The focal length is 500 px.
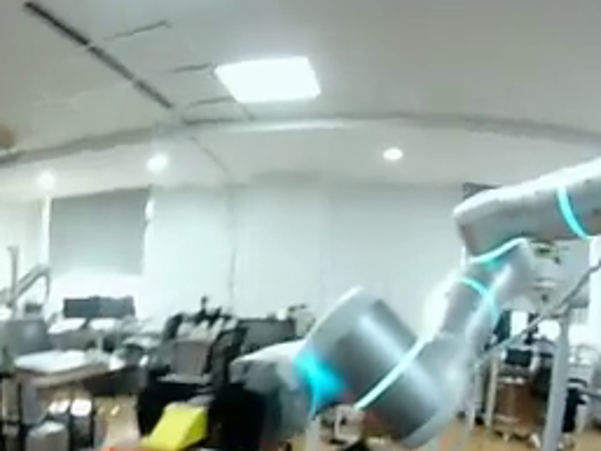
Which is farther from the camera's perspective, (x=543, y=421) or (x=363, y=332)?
(x=543, y=421)

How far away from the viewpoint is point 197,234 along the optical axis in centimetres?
566.2

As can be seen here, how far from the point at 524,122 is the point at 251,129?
2317mm

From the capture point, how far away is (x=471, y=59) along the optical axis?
9.803ft

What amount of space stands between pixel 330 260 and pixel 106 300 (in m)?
2.706

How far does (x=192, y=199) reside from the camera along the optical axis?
5.739 meters

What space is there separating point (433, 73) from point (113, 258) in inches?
169.53

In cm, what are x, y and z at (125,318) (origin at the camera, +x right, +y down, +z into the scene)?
(-207.1, 108.8, 554.8)

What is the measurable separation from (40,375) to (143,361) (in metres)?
0.767

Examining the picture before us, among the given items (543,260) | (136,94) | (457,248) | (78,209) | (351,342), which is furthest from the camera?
(78,209)

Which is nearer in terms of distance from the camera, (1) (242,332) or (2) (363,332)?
(2) (363,332)

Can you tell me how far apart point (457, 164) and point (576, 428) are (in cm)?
281.4

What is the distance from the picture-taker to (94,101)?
11.649 feet

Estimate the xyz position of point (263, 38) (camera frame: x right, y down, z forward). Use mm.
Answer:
(-153, -1146, 2885)

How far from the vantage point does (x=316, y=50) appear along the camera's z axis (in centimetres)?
303.5

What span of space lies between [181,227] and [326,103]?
262.4cm

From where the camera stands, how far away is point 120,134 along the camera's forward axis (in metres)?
4.306

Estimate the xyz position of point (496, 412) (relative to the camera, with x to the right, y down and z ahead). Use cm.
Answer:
(203.3, 164.1, 442.2)

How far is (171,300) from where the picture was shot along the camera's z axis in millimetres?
5576

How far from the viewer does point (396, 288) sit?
17.376 ft

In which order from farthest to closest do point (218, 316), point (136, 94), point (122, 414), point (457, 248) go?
point (457, 248), point (218, 316), point (122, 414), point (136, 94)

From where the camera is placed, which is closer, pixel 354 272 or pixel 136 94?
pixel 136 94

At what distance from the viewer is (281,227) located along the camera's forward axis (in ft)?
18.251
